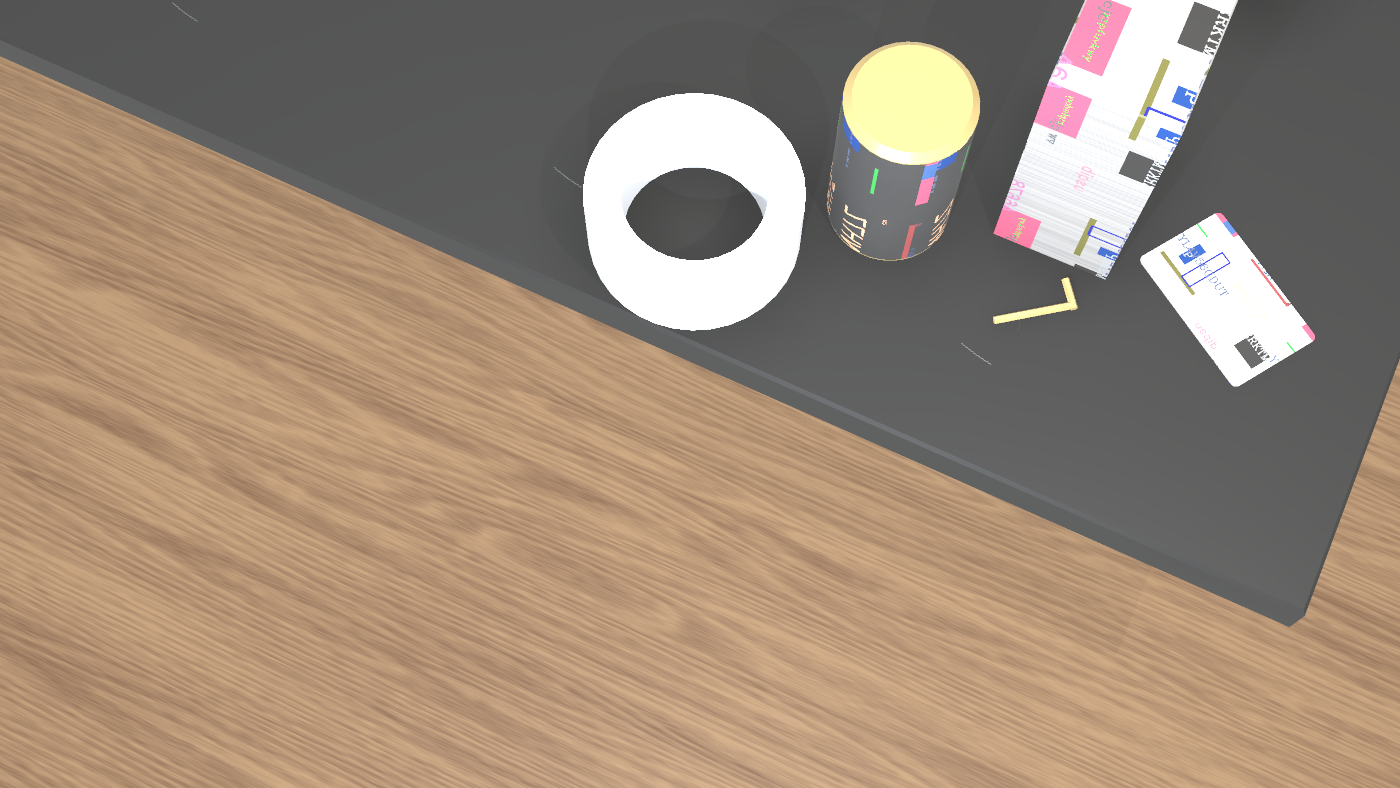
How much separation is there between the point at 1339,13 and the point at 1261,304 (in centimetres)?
18.7

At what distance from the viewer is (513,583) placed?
167.9 cm

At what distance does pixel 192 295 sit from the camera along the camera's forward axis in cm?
177.1

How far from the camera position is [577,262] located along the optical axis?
39.31 inches

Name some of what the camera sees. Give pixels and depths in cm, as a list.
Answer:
- can [900, 149]: 88.6 cm
- card [1227, 299]: 99.2 cm

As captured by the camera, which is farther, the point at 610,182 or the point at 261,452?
the point at 261,452

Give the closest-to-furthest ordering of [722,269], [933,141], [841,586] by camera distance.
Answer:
1. [933,141]
2. [722,269]
3. [841,586]

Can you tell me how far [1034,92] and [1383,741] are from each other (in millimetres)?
867

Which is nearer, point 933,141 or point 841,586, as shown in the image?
point 933,141

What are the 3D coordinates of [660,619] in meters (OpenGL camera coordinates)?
(-0.035, -0.201, -1.669)

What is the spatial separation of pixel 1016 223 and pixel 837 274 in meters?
0.10

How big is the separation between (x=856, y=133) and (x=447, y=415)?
2.974 feet

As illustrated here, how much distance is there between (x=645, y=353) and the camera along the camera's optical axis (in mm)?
1753

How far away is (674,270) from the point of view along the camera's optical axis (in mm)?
945

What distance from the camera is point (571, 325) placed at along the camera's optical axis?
5.782 feet

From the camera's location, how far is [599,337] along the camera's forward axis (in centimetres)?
175.8

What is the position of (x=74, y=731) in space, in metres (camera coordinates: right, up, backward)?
(-0.545, -0.294, -1.634)

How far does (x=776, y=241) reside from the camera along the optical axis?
37.42 inches
